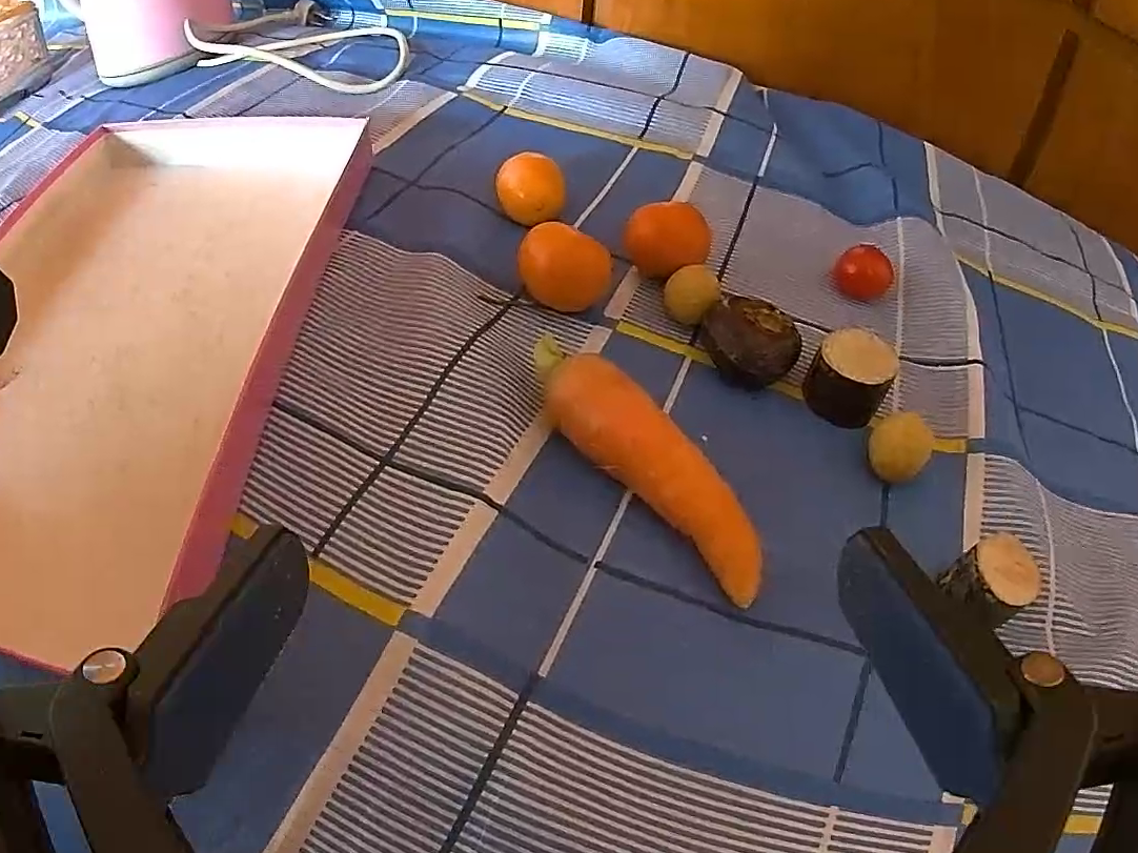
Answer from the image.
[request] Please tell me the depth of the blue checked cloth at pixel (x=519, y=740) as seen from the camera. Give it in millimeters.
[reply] Maybe 147 mm.
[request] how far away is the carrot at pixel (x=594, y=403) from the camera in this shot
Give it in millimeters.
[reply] Close to 213 mm.
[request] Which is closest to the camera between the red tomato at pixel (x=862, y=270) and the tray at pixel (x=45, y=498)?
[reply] The nearer one is the tray.
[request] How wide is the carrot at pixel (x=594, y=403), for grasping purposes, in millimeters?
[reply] Around 25 mm, I'd say.
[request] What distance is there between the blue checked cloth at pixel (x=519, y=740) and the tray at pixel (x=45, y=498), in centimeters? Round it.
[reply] Roughly 18 cm.
